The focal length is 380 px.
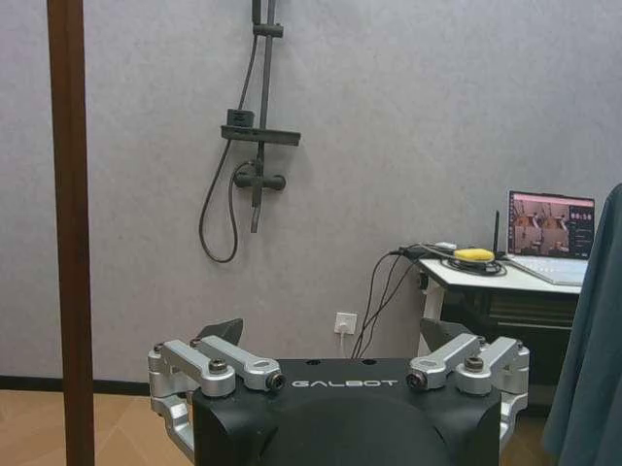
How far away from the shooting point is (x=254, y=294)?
5.106ft

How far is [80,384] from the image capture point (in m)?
0.734

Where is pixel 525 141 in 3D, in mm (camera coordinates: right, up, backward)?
(832, 381, -1491)

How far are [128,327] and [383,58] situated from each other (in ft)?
4.755

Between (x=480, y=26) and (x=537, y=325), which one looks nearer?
(x=537, y=325)

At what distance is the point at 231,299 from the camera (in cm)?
155.6

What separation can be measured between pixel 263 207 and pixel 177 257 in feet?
1.304

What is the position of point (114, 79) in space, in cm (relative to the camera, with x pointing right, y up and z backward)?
(-72.0, 58.0, -138.7)

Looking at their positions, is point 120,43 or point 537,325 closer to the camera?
point 537,325

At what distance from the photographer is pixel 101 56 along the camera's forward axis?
54.00 inches

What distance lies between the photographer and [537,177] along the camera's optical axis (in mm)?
1520

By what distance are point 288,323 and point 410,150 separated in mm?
846

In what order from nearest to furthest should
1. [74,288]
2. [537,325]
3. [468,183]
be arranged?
1. [74,288]
2. [537,325]
3. [468,183]

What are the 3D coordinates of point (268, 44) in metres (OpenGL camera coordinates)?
(-0.152, 0.679, -1.334)

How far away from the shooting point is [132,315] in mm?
1550

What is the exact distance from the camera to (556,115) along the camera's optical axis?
1477 mm

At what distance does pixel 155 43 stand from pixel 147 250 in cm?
76.9

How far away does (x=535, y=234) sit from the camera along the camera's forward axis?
53.28 inches

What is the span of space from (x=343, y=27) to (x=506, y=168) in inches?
32.52

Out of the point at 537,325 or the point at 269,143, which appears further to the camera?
the point at 269,143

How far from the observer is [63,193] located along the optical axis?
65.5 centimetres

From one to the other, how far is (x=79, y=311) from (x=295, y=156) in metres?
0.949

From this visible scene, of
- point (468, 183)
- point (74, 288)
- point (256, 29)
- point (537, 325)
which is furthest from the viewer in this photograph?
point (468, 183)
